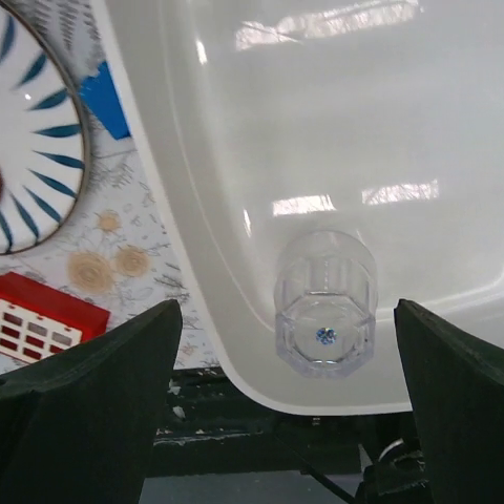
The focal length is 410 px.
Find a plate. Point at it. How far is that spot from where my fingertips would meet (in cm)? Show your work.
Where the fingertips would meet: pixel (287, 309), depth ≈ 14.9 cm
Plate: pixel (21, 139), depth ≈ 31.3 cm
Forward = object depth − fingertip depth = 31.3 − 14.9 = 16.4 cm
Right of the fingertips ≈ -20.5 cm
Down from the fingertips ≈ -10.9 cm
Distance = √(forward² + right² + down²) = √(16.4² + (-20.5)² + (-10.9)²) = 28.4 cm
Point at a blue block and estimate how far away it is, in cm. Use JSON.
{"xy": [98, 95], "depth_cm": 27.1}
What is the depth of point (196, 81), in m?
0.28
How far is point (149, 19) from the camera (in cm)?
24.4
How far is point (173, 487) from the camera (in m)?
0.46
